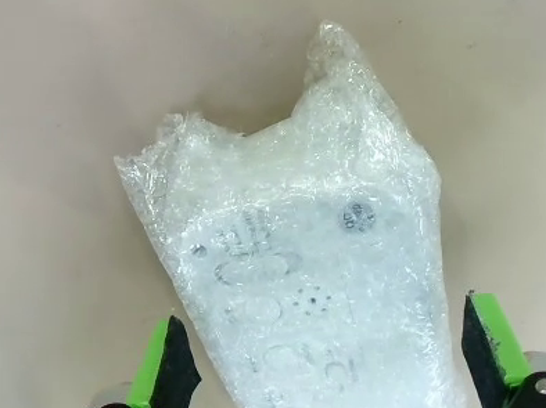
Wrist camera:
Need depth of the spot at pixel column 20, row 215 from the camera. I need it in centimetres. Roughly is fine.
21 cm.
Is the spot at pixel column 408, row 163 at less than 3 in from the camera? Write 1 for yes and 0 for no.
0
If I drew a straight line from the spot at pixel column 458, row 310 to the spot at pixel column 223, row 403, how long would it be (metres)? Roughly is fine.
0.13 m.
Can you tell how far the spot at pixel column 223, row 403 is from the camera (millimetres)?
251 mm.
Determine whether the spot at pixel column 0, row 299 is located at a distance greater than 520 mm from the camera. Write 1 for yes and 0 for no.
0
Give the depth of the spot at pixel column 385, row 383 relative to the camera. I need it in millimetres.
159 mm.
